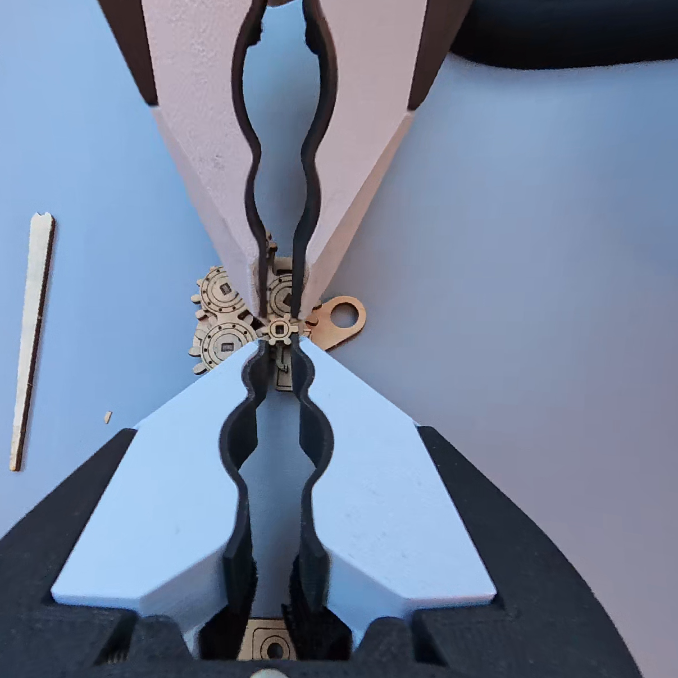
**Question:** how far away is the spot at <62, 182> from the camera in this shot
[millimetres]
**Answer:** The spot at <62, 182> is at a depth of 187 millimetres.

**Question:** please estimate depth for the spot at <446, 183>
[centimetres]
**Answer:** The range from the camera to the spot at <446, 183> is 19.4 centimetres.

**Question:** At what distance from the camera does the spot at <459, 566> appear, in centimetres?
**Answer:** The distance between the lens and the spot at <459, 566> is 6.8 centimetres.

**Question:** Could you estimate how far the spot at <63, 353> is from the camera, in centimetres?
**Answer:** The z-distance from the camera to the spot at <63, 353> is 16.2 centimetres.

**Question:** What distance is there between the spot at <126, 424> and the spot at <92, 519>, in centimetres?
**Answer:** The direct distance between the spot at <126, 424> and the spot at <92, 519> works out to 9.4 centimetres.

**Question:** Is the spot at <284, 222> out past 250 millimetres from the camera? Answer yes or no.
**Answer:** no

